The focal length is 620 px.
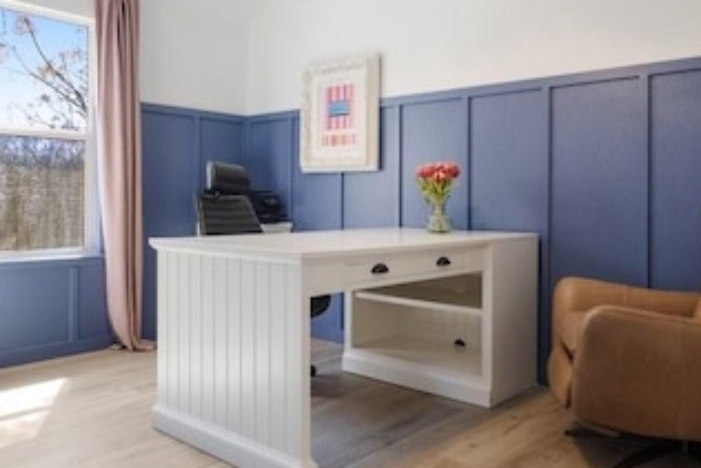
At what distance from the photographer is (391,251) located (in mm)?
2438

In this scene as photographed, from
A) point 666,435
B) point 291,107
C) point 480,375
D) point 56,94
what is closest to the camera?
point 666,435

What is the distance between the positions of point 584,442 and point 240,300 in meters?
1.53

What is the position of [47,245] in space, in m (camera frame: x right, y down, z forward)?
(-1.93, 0.06, 3.85)

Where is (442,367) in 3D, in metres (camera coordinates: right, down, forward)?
(0.47, 0.68, 3.29)

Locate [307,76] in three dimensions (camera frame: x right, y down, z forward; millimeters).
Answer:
(-320, -1148, 4380)

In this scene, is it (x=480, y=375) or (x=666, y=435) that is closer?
(x=666, y=435)

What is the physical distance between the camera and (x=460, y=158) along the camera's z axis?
3716mm

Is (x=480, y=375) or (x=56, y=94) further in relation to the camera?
(x=56, y=94)

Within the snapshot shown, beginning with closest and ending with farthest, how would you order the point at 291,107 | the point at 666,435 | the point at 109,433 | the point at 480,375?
the point at 666,435, the point at 109,433, the point at 480,375, the point at 291,107

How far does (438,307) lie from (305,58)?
89.0 inches

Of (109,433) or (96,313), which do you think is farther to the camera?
(96,313)

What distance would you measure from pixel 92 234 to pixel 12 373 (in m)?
0.99

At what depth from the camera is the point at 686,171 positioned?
116 inches

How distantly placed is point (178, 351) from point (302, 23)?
111 inches

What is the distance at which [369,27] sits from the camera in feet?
13.4

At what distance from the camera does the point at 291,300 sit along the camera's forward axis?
6.81 ft

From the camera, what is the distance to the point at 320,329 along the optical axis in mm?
4440

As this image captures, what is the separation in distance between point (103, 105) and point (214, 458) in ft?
8.14

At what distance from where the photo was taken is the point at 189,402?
2.56 meters

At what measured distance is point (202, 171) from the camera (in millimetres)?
4619

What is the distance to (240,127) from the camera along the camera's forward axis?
4.91m

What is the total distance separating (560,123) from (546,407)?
1457mm
